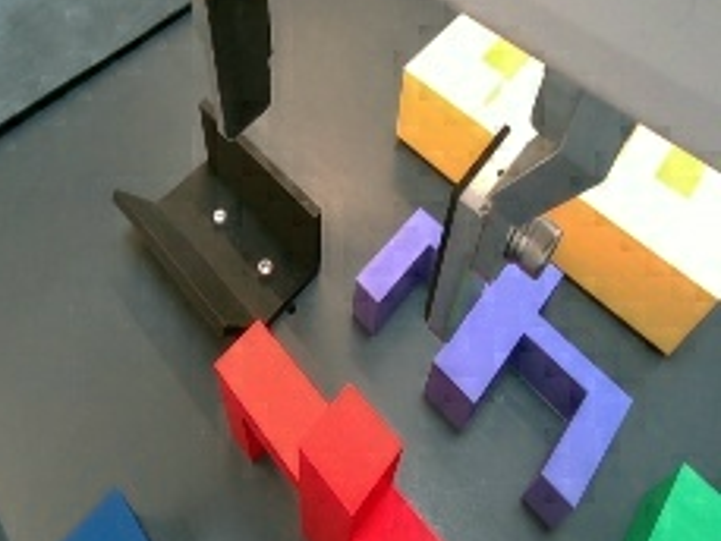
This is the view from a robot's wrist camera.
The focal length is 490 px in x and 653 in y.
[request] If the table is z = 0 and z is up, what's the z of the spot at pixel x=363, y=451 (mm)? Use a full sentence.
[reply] Measured up from the table, the spot at pixel x=363, y=451 is at 100 millimeters.
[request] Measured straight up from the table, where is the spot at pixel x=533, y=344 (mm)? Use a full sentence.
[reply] Relative to the table, the height of the spot at pixel x=533, y=344 is 28 millimeters.
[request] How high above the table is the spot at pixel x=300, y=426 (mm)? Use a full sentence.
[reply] Relative to the table, the height of the spot at pixel x=300, y=426 is 67 millimeters.
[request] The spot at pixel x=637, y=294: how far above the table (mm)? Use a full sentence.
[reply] The spot at pixel x=637, y=294 is 27 millimeters above the table.
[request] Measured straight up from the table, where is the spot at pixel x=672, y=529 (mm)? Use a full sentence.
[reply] Measured up from the table, the spot at pixel x=672, y=529 is at 37 millimeters.
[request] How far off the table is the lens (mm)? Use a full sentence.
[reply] The lens's height over the table is 285 millimeters.
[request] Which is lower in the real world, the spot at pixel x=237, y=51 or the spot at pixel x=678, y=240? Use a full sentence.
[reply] Of the spot at pixel x=237, y=51 and the spot at pixel x=678, y=240, the spot at pixel x=678, y=240 is lower.
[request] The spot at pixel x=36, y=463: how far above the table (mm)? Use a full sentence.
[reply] Relative to the table, the height of the spot at pixel x=36, y=463 is 0 millimeters.
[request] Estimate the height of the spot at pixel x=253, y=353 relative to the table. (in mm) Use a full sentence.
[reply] Relative to the table, the height of the spot at pixel x=253, y=353 is 67 millimeters.
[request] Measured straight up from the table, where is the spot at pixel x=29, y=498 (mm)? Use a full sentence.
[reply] Measured up from the table, the spot at pixel x=29, y=498 is at 0 millimeters.
